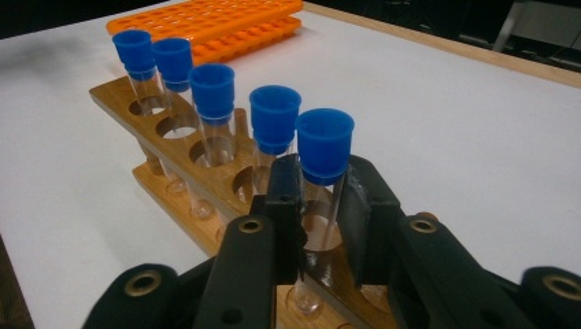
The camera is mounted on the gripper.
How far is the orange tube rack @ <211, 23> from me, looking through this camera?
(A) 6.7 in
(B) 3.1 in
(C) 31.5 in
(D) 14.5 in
D
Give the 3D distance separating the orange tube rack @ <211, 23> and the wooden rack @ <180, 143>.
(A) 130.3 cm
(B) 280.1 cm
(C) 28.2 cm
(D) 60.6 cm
C
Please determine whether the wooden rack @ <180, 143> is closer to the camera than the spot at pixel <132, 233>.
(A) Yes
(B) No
A
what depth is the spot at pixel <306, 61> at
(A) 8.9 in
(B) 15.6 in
B
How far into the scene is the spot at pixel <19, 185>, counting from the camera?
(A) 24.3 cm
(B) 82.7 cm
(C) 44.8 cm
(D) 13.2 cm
A
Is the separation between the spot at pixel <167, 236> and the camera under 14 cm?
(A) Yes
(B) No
B
